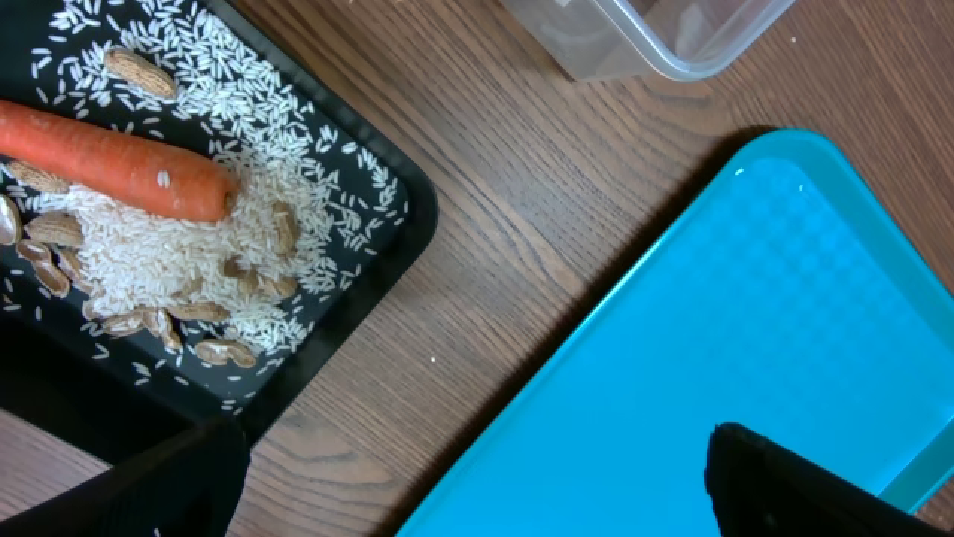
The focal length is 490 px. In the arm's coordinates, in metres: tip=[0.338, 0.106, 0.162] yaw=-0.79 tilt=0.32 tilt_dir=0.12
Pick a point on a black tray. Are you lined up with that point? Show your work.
Black tray: at (70, 393)
Going straight down, the gripper lands at: (413, 268)
Error right in the image: about -0.160 m
Error up in the image: about -0.051 m
Image right, in the arm's axes = (cos(yaw), sin(yaw)) = (cos(-0.79), sin(-0.79)) = (0.704, -0.710)
Image up, in the arm's axes = (-sin(yaw), cos(yaw)) = (0.710, 0.704)
Move = error right * image right + error up * image up = -0.160 * (0.704, -0.710) + (-0.051) * (0.710, 0.704) = (-0.149, 0.078) m
Goal = tip + move = (0.338, 0.106) + (-0.149, 0.078) = (0.189, 0.184) m
Length of the move = sqrt((-0.149)^2 + 0.078^2) = 0.168 m
Lined up (within 0.02 m)? 0.168 >= 0.02, so no
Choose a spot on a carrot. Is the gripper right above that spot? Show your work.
Carrot: at (111, 161)
Going straight down, the gripper lands at: (413, 268)
Error right in the image: about -0.124 m
Error up in the image: about 0.054 m
Image right, in the arm's axes = (cos(yaw), sin(yaw)) = (cos(-0.79), sin(-0.79)) = (0.704, -0.710)
Image up, in the arm's axes = (-sin(yaw), cos(yaw)) = (0.710, 0.704)
Move = error right * image right + error up * image up = -0.124 * (0.704, -0.710) + 0.054 * (0.710, 0.704) = (-0.049, 0.126) m
Goal = tip + move = (0.338, 0.106) + (-0.049, 0.126) = (0.289, 0.232) m
Length of the move = sqrt((-0.049)^2 + 0.126^2) = 0.135 m
Lined up (within 0.02 m)? 0.135 >= 0.02, so no
